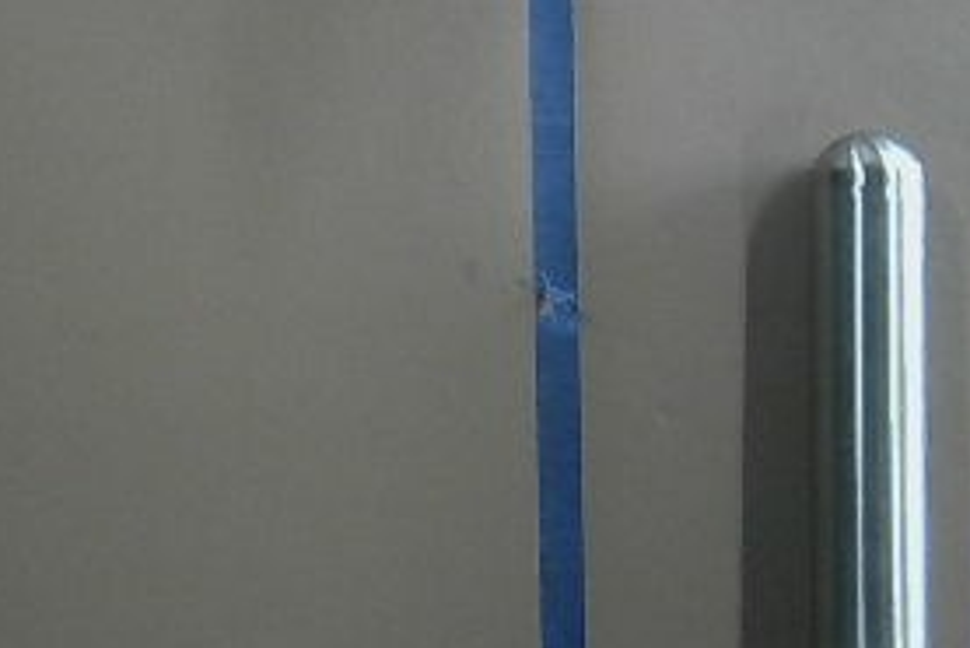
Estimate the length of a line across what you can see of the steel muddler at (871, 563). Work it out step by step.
Physical size: about 2.3 cm
Edge pixels: (817, 563), (926, 563)
Apparent size = 926 - 817 = 109 px
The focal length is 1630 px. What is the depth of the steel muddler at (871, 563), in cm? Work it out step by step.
Distance = focal length * physical size / apparent size = 1630 * 2.3 / 109 = 34.4 cm
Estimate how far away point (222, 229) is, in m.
0.365
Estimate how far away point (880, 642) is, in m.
0.343
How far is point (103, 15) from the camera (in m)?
0.366
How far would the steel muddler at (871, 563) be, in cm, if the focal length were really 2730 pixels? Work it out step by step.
Distance = focal length * physical size / apparent size = 2730 * 2.3 / 109 = 57.6 cm
